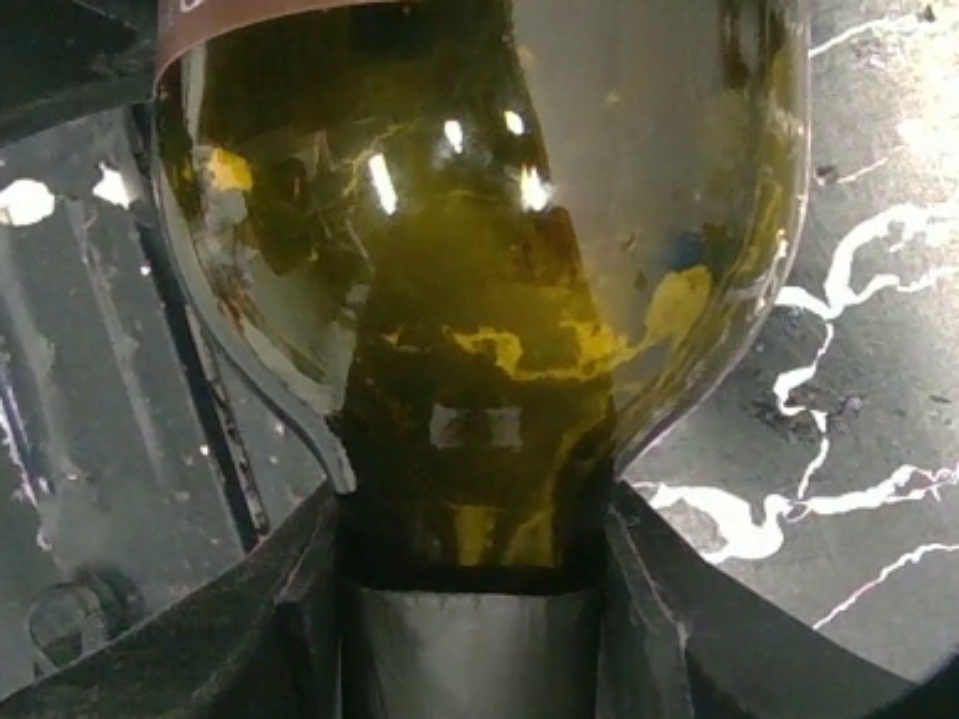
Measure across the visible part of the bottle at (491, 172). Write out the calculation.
True size ≈ 6.7 cm
Edge pixels: (156, 172), (804, 172)
Size in the image = 804 - 156 = 648 px
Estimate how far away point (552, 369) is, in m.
0.101
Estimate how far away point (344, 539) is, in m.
0.119
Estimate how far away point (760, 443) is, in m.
0.263
